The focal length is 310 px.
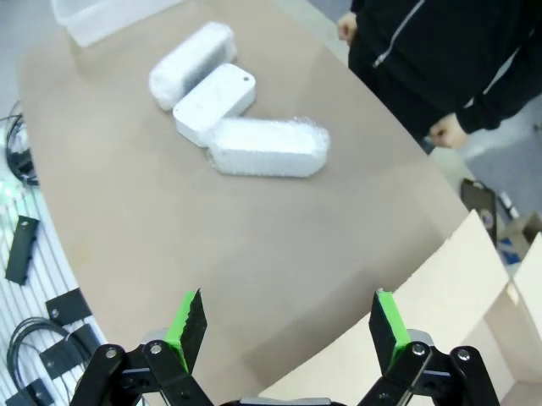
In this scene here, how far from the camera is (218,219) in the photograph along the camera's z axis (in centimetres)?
43.0

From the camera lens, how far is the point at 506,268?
1.394 m

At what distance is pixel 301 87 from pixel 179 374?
513 mm

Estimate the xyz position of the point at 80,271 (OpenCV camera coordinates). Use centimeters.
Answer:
(-28.2, 9.0, 38.7)

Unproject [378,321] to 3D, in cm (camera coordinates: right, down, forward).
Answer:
(4.9, 5.0, 12.7)

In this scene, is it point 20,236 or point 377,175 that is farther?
point 20,236

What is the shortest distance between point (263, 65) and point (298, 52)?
8.0cm

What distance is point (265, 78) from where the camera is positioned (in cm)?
51.3

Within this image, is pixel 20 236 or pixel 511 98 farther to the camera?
pixel 20 236

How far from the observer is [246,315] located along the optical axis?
394mm

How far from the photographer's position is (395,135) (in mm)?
503

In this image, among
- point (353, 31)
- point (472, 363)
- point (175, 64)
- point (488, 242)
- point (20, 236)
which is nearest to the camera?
point (472, 363)

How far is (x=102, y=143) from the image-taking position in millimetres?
450

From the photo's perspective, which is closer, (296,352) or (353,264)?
(296,352)

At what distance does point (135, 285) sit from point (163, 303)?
0.048 metres

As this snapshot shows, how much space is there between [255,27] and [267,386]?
64.4 cm

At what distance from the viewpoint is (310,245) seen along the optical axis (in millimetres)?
431

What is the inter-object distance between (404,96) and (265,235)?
0.440 meters

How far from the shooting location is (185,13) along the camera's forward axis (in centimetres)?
55.8

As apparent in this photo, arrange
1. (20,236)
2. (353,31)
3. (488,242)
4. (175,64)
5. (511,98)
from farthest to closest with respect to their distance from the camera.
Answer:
(353,31) > (20,236) > (511,98) > (175,64) > (488,242)

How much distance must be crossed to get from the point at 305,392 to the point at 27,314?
0.593 metres

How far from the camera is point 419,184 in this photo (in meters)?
0.479

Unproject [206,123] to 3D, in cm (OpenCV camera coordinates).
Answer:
(-9.4, -12.5, 42.1)
